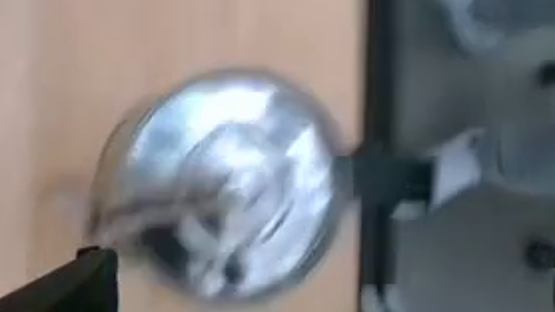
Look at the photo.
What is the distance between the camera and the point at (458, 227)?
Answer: Close to 1.340 meters.
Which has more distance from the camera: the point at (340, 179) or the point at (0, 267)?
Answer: The point at (0, 267), I'd say.
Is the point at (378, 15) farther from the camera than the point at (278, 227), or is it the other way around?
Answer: The point at (378, 15) is further away.
